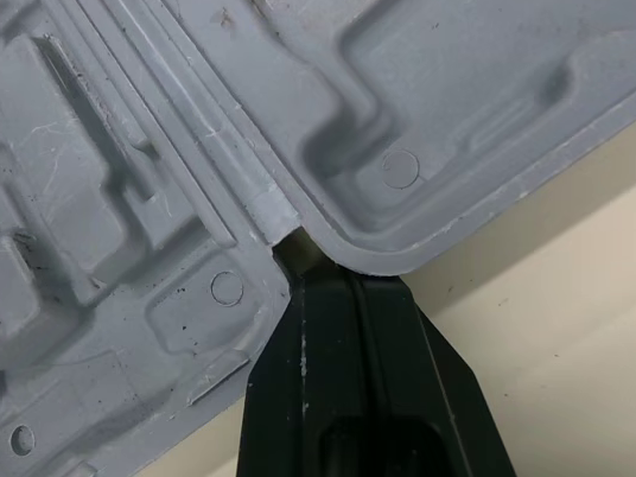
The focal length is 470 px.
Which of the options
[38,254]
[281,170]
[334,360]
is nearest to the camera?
[334,360]

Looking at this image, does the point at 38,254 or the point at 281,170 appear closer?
the point at 281,170

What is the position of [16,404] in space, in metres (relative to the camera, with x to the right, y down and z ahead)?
(-0.074, 0.041, 0.112)

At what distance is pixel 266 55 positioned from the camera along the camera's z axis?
0.090m

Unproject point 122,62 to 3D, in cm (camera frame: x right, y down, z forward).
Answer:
(-4.1, -3.7, 9.7)

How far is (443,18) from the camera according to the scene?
9.4 centimetres

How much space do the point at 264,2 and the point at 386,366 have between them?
0.083 meters

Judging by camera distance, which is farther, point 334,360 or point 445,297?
point 445,297

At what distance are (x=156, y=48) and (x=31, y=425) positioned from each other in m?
0.093

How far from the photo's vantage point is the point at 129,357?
10.9 cm

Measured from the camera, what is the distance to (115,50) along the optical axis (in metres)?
0.097

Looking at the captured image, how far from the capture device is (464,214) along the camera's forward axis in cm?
7.7

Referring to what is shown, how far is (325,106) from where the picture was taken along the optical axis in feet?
0.283

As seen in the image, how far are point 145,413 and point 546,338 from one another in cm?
8.7

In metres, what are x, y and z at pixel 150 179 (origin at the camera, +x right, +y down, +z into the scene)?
(-0.038, -0.013, 0.104)

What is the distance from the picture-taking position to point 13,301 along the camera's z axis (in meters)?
0.106

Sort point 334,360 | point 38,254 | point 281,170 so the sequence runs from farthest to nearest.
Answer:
point 38,254
point 281,170
point 334,360

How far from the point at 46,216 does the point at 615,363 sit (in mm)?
121

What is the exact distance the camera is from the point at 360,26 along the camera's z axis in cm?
9.7

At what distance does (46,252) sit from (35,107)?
3.4 cm

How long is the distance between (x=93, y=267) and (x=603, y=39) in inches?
4.14

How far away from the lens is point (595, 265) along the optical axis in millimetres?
89
